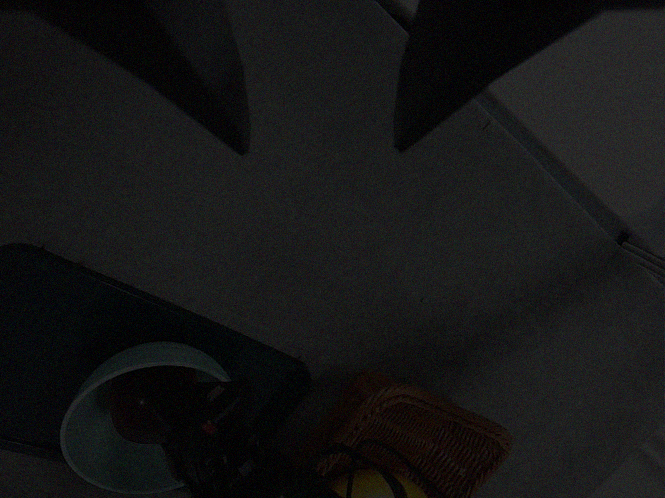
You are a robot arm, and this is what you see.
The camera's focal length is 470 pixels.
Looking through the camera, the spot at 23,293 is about 31.3 cm away.
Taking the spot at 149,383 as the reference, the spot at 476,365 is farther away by 16.5 cm.
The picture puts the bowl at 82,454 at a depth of 32.5 cm.
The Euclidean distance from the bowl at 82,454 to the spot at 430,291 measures 30.0 cm.
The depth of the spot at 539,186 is 40.9 cm.
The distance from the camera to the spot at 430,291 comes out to 42.3 cm.
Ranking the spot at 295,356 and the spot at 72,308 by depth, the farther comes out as the spot at 295,356.
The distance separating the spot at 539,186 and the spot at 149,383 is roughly 35.1 cm.
